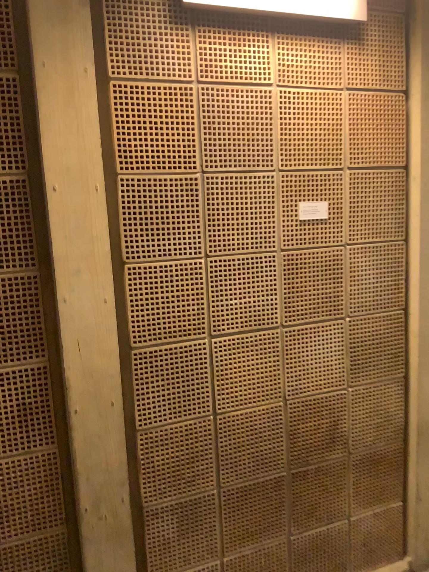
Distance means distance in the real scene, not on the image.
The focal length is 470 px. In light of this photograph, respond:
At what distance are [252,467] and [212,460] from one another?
0.15 meters

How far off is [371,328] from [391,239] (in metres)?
0.33

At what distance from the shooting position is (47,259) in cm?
129

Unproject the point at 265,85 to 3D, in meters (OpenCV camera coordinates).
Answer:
(0.15, -0.61, 1.45)

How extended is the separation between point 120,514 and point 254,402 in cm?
53

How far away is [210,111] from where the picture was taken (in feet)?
4.59

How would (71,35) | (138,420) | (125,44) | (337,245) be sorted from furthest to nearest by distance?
(337,245)
(138,420)
(125,44)
(71,35)

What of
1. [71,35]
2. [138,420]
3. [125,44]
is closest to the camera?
[71,35]

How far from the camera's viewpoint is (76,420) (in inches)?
52.8

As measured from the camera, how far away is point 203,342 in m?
1.48

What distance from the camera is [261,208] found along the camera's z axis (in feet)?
4.92

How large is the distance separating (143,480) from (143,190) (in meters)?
0.88

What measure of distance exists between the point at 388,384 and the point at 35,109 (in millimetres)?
1476

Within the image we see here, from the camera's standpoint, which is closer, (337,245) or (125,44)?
(125,44)

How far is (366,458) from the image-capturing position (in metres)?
1.77

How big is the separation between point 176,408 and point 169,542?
1.46 ft

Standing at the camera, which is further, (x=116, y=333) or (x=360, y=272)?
(x=360, y=272)

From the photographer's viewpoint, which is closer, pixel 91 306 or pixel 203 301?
pixel 91 306

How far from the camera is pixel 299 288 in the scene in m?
1.58

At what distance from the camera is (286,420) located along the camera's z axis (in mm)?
1620

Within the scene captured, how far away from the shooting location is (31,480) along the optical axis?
52.6 inches

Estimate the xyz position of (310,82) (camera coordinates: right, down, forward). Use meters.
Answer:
(0.30, -0.64, 1.51)

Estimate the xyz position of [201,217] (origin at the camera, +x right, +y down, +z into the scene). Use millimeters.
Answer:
(-43, -204, 1433)
